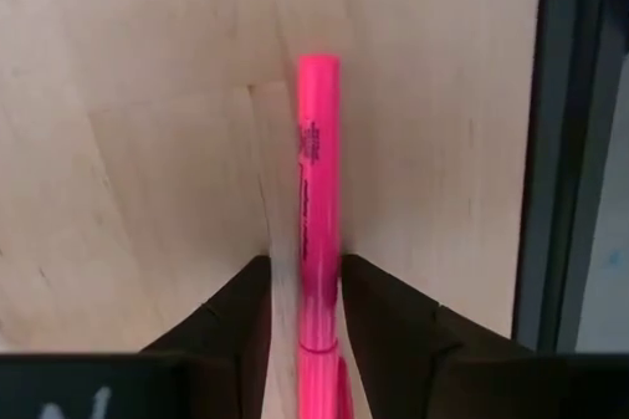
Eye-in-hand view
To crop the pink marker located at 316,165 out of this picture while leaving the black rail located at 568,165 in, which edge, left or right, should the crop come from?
Left.
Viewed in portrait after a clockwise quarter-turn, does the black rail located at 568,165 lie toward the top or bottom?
Bottom.
